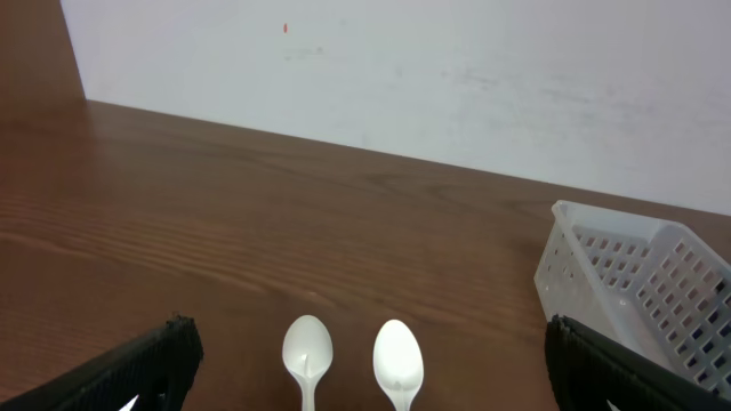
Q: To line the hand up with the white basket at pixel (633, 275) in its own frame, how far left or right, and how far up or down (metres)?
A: The sideways and vertical offset from the gripper's axis to the white basket at pixel (633, 275) is 0.273 m to the right and 0.158 m down.
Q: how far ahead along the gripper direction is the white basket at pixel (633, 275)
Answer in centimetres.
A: The white basket at pixel (633, 275) is 23.7 cm ahead.
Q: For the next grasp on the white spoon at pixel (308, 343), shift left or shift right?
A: My answer: left.
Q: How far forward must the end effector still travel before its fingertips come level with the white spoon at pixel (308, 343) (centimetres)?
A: About 13.5 cm, forward only.
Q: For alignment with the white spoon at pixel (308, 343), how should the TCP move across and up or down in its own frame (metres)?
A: Aligning the claw with the white spoon at pixel (308, 343) in gripper coordinates takes 0.044 m to the left and 0.144 m down.
